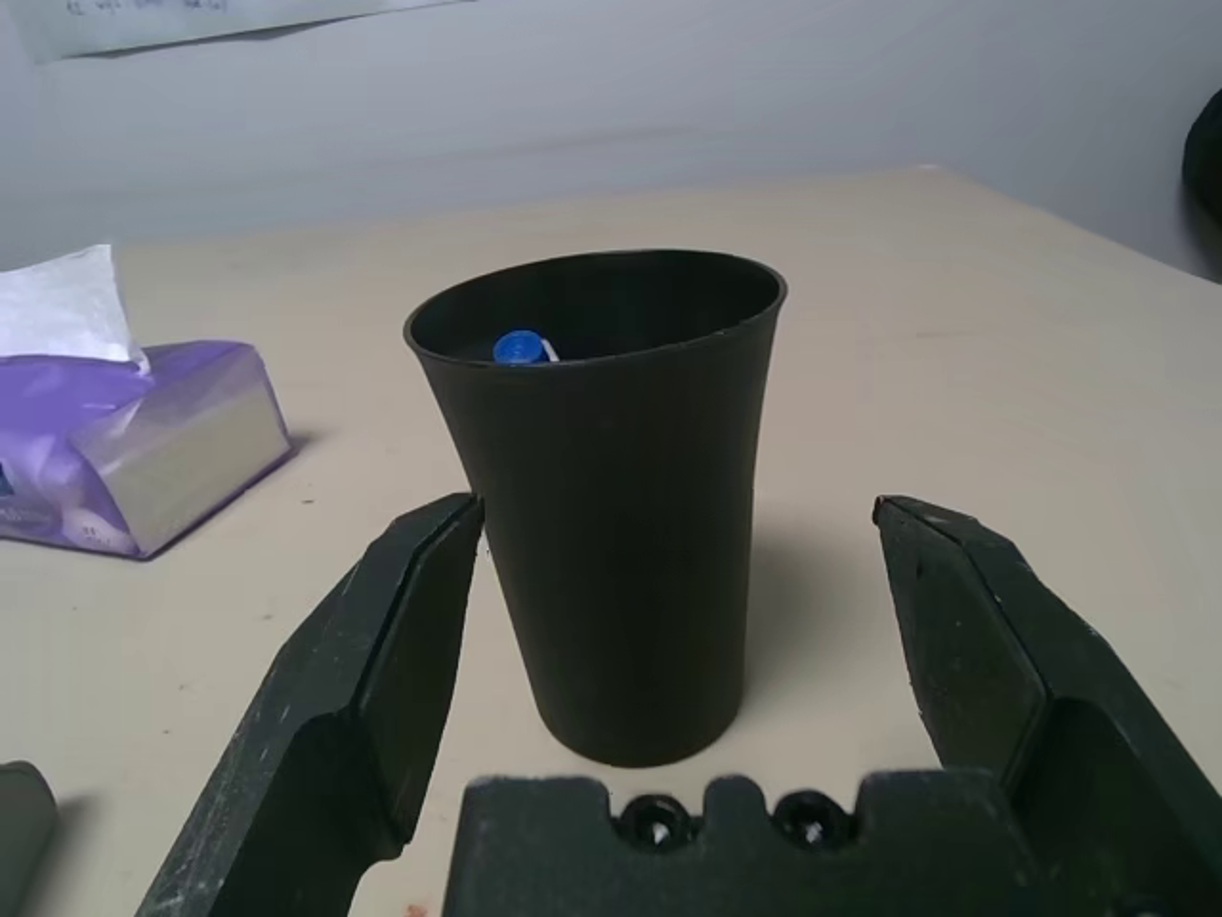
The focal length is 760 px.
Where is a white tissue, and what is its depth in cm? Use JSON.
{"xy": [62, 306], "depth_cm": 33.5}
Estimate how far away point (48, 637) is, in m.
0.27
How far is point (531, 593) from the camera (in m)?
0.18
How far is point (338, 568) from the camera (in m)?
0.29
